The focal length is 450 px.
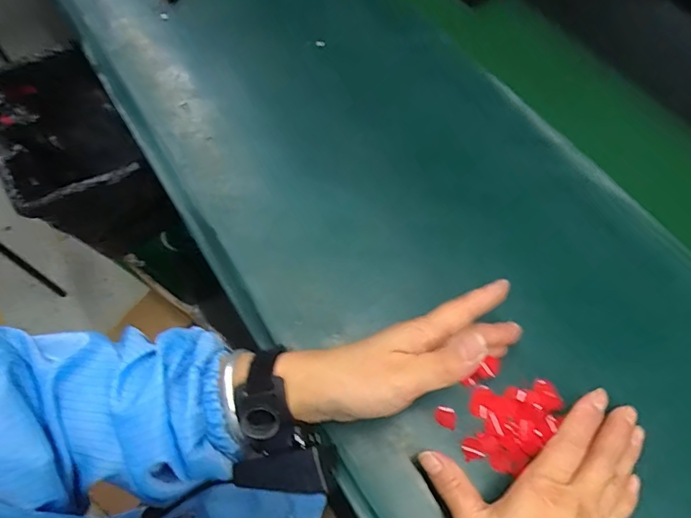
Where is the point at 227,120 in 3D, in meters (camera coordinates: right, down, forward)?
(-0.127, -0.150, 0.490)

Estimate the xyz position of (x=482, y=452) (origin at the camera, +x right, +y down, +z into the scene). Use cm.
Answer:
(10.2, 14.4, 33.8)

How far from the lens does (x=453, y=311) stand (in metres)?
0.313

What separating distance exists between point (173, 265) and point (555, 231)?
79.9cm

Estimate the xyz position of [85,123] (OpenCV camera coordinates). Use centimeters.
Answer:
(-58.8, -30.7, 102.4)

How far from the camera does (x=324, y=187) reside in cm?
46.2

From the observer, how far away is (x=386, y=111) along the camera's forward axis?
0.500 meters

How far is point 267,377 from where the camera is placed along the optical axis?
0.301m

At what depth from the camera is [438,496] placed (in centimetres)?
30.9

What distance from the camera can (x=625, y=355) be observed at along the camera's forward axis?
372 mm

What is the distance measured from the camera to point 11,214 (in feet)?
4.488

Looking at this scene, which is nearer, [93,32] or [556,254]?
[556,254]

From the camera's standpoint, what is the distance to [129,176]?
0.672 metres

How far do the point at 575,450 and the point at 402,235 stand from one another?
217 millimetres

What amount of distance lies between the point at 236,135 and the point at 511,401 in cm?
36.8

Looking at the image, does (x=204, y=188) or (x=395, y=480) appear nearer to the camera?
(x=395, y=480)

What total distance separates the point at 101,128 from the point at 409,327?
3.389ft

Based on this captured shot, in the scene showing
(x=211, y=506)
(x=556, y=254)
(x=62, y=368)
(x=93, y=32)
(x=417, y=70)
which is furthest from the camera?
(x=93, y=32)

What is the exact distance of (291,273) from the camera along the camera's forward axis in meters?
0.410

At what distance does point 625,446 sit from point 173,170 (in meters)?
0.466

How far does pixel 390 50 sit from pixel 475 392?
39.1cm

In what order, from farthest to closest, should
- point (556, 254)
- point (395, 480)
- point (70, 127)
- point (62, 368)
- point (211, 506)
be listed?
point (70, 127), point (211, 506), point (556, 254), point (395, 480), point (62, 368)

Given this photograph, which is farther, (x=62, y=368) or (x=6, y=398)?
(x=62, y=368)
